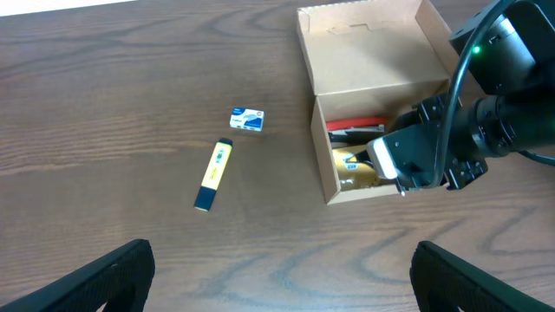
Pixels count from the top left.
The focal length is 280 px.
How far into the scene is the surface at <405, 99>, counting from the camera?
42 centimeters.

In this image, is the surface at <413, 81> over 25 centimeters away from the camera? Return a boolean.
True

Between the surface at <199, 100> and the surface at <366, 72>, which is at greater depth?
The surface at <199, 100>.

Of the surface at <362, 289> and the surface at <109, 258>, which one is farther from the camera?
The surface at <362, 289>.

